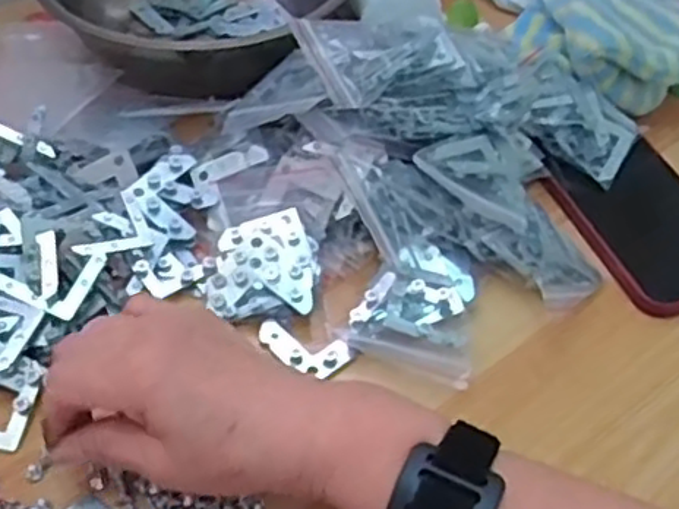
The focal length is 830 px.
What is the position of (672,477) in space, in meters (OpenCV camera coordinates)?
(0.155, 0.104, 0.389)

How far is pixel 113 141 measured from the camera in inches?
20.01

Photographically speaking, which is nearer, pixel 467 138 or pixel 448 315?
pixel 448 315

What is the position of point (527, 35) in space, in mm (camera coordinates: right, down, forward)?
(132, -153, 584)

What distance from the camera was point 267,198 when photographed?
47.5 cm

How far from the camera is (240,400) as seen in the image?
31.3 centimetres

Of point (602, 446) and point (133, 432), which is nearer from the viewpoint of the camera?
point (133, 432)

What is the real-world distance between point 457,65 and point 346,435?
247 millimetres

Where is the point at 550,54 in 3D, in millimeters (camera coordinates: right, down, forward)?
(140, -133, 554)

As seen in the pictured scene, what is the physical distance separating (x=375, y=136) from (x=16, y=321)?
0.705 feet

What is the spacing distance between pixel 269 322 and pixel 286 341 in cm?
1.6

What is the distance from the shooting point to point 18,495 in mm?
360

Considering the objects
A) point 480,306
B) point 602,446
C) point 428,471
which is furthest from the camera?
point 480,306

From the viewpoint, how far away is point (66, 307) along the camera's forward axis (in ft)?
1.35

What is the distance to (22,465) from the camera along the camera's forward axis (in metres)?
0.37

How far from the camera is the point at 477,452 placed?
31.6cm

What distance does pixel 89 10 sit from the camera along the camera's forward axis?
580mm

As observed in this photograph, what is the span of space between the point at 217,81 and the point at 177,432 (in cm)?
28.4

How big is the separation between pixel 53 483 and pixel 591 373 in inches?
10.35

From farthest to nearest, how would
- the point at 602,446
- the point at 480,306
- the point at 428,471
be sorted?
the point at 480,306, the point at 602,446, the point at 428,471

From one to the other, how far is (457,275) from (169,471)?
0.19 meters

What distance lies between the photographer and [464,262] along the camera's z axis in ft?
1.49

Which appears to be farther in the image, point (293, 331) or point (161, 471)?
point (293, 331)
